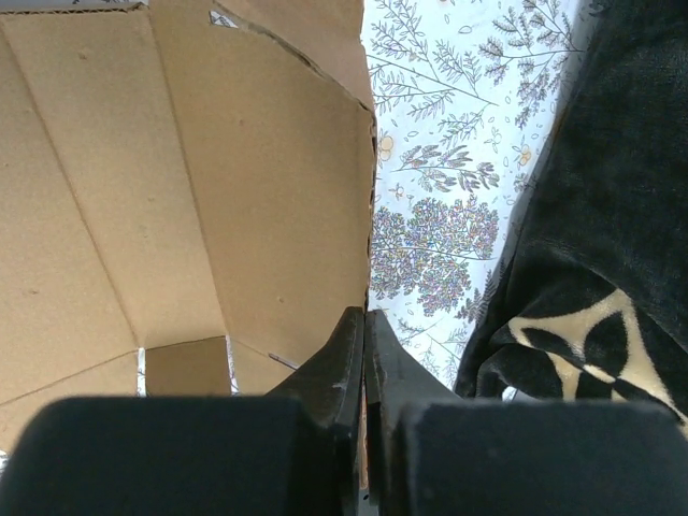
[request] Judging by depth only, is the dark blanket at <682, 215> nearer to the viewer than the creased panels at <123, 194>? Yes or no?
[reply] no
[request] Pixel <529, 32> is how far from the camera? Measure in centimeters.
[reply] 33.7 cm
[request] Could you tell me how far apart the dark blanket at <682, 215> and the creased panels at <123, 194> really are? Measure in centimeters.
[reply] 33.8 cm
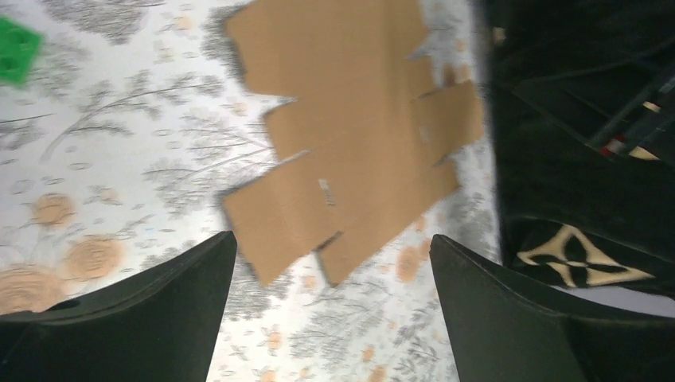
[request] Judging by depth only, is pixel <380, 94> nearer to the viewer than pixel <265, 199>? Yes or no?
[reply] no
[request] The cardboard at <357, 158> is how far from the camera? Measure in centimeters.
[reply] 37.1 cm
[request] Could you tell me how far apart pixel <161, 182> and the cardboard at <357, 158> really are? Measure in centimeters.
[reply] 19.5 cm
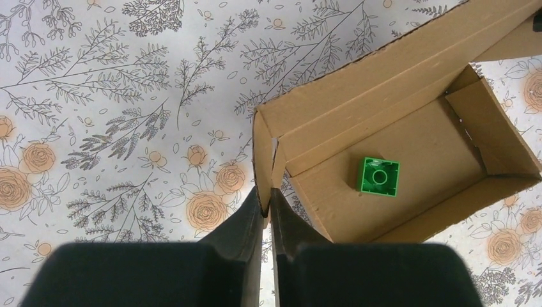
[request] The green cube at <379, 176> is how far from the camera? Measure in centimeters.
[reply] 26.0 cm
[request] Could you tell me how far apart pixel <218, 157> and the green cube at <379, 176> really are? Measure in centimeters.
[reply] 15.5 cm
